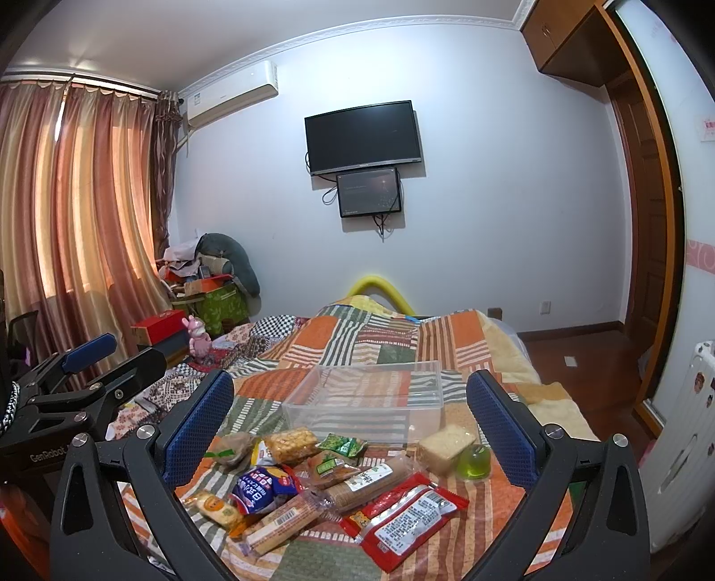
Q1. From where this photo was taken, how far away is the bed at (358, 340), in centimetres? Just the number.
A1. 87.9

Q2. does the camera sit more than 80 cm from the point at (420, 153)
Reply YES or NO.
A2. YES.

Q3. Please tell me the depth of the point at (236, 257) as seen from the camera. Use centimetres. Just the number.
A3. 189.0

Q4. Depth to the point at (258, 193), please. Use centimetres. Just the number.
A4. 187.1

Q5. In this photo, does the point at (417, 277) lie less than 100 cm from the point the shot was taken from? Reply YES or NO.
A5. NO.

